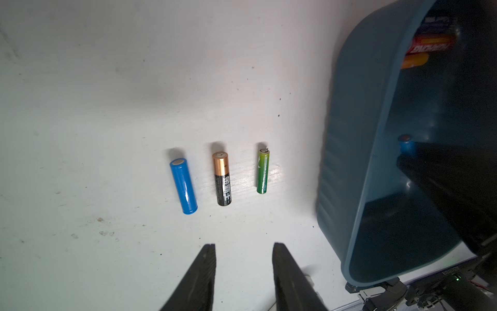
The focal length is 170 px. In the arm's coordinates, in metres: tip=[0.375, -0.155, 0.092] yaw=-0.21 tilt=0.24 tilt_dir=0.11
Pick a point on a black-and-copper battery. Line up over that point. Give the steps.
Black-and-copper battery: at (223, 179)
Spot straight below the gripper: (229, 183)
Gap right in the picture ≈ -0.005 m
Gap up in the picture ≈ 0.005 m
Picture right, in the arm's axes = (cos(yaw), sin(yaw)) = (cos(-0.21), sin(-0.21)) = (0.978, -0.208)
Picture up, in the arm's axes = (-sin(yaw), cos(yaw)) = (0.208, 0.978)
Move = gap right · picture right + gap up · picture up = -0.005 · (0.978, -0.208) + 0.005 · (0.208, 0.978) = (-0.004, 0.006) m
Target = tip + move = (0.375, -0.155) + (-0.004, 0.006) = (0.371, -0.149) m
Length of the move = √((-0.004)² + 0.006²) = 0.007 m
Lined up already (within 0.02 m)? 0.007 < 0.02, so yes
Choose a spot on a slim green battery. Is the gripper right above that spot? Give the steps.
Slim green battery: at (262, 172)
Spot straight below the gripper: (229, 183)
Gap right in the picture ≈ 0.032 m
Gap up in the picture ≈ 0.004 m
Picture right, in the arm's axes = (cos(yaw), sin(yaw)) = (cos(-0.21), sin(-0.21)) = (0.978, -0.208)
Picture up, in the arm's axes = (-sin(yaw), cos(yaw)) = (0.208, 0.978)
Move = gap right · picture right + gap up · picture up = 0.032 · (0.978, -0.208) + 0.004 · (0.208, 0.978) = (0.032, -0.003) m
Target = tip + move = (0.375, -0.155) + (0.032, -0.003) = (0.407, -0.158) m
Length of the move = √(0.032² + (-0.003)²) = 0.032 m
Lined up (within 0.02 m)? 0.032 ≥ 0.02, so no
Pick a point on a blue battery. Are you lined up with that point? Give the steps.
Blue battery: at (183, 185)
Spot straight below the gripper: (229, 183)
Gap right in the picture ≈ -0.038 m
Gap up in the picture ≈ 0.003 m
Picture right, in the arm's axes = (cos(yaw), sin(yaw)) = (cos(-0.21), sin(-0.21)) = (0.978, -0.208)
Picture up, in the arm's axes = (-sin(yaw), cos(yaw)) = (0.208, 0.978)
Move = gap right · picture right + gap up · picture up = -0.038 · (0.978, -0.208) + 0.003 · (0.208, 0.978) = (-0.037, 0.011) m
Target = tip + move = (0.375, -0.155) + (-0.037, 0.011) = (0.338, -0.144) m
Length of the move = √((-0.037)² + 0.011²) = 0.039 m
Lined up (within 0.02 m)? 0.039 ≥ 0.02, so no
